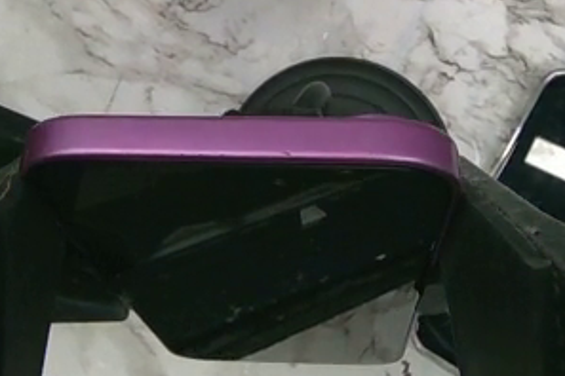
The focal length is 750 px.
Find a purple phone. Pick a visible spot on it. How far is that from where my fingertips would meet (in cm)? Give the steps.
Where the fingertips would meet: pixel (248, 177), depth ~ 14.9 cm
Purple phone: pixel (244, 230), depth ~ 13.1 cm
Forward = object depth - fingertip depth = 13.1 - 14.9 = -1.8 cm
Right of the fingertips ~ 0.0 cm
Down from the fingertips ~ 0.7 cm
Straight-line distance = sqrt(forward**2 + right**2 + down**2) = sqrt((-1.8)**2 + 0.0**2 + 0.7**2) = 1.9 cm
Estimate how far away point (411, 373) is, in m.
0.349
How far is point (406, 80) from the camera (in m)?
0.363
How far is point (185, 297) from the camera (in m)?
0.161
